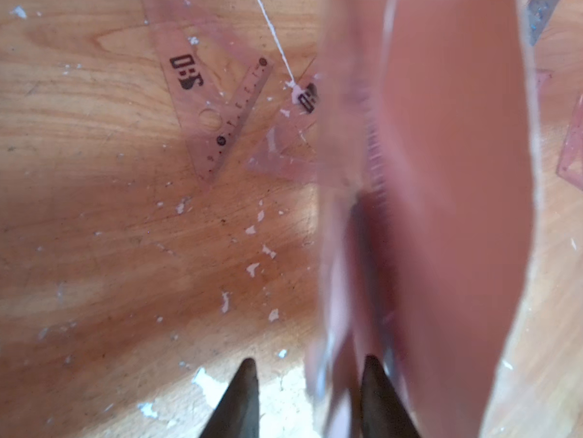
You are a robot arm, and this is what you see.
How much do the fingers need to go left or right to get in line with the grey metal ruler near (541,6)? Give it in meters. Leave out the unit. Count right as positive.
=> 0.261
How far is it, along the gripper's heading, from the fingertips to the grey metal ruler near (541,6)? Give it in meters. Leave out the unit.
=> 0.344
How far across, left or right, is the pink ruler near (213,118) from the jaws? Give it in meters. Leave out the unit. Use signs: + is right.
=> -0.045
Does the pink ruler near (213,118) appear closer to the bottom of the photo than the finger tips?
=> no
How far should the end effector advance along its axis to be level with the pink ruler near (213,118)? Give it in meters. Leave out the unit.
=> 0.091
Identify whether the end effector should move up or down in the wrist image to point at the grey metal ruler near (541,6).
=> up
